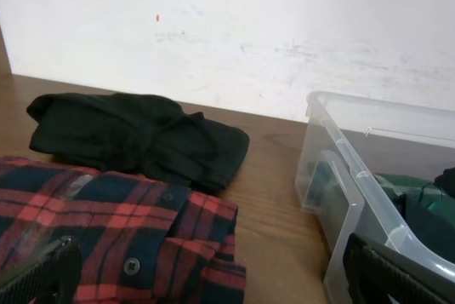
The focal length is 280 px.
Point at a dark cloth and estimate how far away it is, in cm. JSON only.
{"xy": [126, 133], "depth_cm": 35.1}
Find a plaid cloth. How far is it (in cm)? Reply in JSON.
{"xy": [19, 202], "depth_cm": 23.7}
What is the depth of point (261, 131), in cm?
54.7
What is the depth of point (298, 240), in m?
0.320
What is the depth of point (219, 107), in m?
0.615
